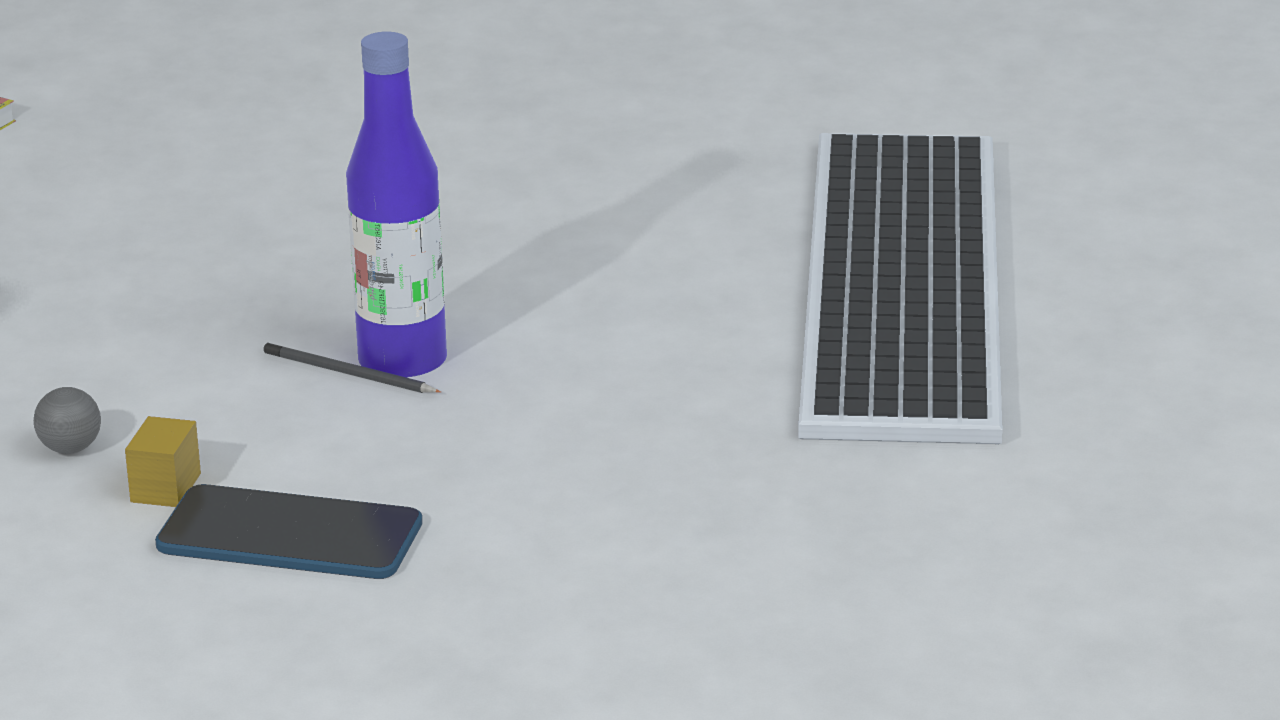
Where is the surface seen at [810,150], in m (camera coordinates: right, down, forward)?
(0.129, -0.158, 2.529)

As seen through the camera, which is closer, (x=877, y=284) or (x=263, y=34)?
(x=877, y=284)

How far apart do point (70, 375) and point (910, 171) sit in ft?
2.082

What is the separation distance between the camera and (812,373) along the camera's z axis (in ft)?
7.225

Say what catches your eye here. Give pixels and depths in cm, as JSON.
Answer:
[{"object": "pen", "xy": [348, 368], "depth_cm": 223.5}, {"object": "bottle", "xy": [394, 222], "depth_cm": 217.8}]

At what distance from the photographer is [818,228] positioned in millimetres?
2385

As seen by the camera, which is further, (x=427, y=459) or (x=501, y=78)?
(x=501, y=78)

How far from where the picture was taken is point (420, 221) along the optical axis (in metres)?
2.185

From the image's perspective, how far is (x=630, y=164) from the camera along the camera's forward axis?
2.513 m

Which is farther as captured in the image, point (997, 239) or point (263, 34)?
point (263, 34)

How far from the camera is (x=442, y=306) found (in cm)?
223.4

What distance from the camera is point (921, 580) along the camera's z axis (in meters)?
2.009

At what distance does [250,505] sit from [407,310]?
0.656 feet

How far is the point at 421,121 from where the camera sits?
2585mm

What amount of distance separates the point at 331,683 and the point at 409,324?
0.360 m

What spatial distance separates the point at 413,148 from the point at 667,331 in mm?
233

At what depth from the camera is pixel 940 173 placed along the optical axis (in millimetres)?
2453

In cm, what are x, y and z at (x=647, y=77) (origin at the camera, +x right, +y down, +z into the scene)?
(0.6, -22.3, 265.0)
